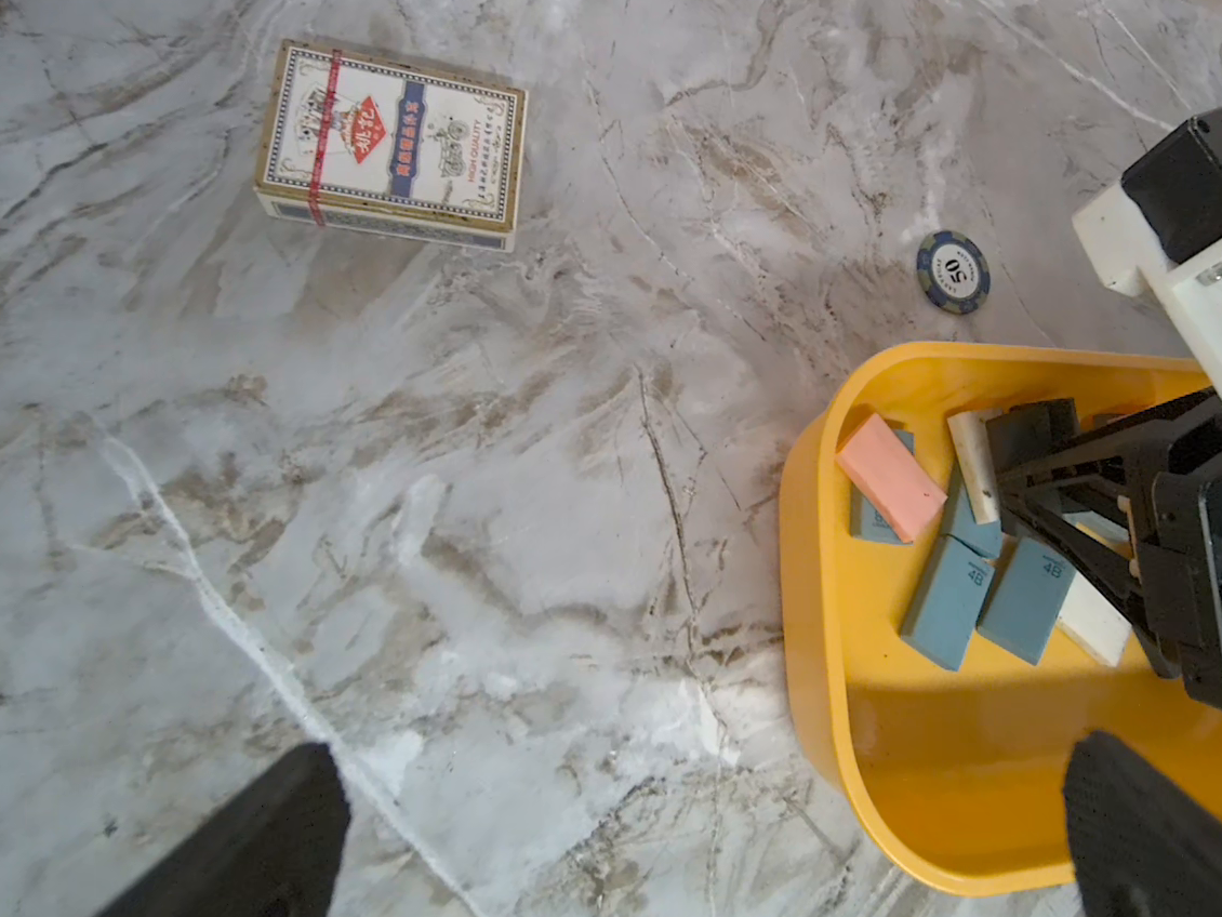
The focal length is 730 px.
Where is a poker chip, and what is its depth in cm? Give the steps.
Location: (951, 262)
Opposite edges: (933, 234), (972, 311)
Size in the image = √((972 - 933)² + (311 - 234)²) = 86 px
True size ≈ 4.0 cm
Distance from the camera = focal length × true size / size in the image = 730 × 4.0 / 86 = 34.0 cm
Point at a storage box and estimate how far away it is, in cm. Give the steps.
Location: (388, 144)
Opposite edges: (380, 233), (408, 65)
Size in the image = √((408 - 380)² + (233 - 65)²) = 170 px
True size ≈ 6.2 cm
Distance from the camera = focal length × true size / size in the image = 730 × 6.2 / 170 = 26.6 cm
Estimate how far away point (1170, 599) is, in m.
0.209
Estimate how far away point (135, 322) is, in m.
0.247
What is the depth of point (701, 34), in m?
0.346
